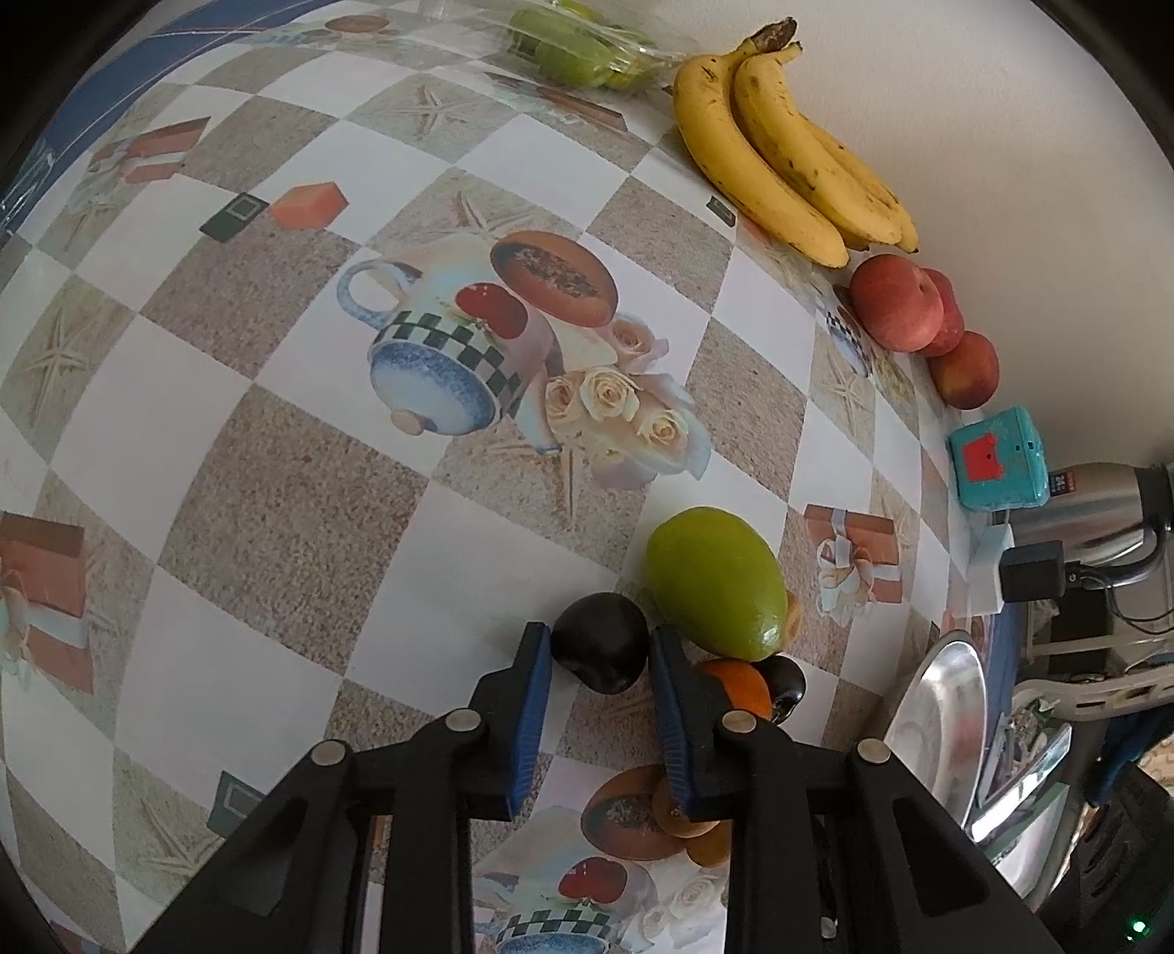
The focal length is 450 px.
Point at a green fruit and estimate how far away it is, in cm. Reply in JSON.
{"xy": [715, 581], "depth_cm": 12.4}
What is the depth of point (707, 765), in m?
0.071
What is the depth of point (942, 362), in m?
0.306
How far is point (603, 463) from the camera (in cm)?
14.9
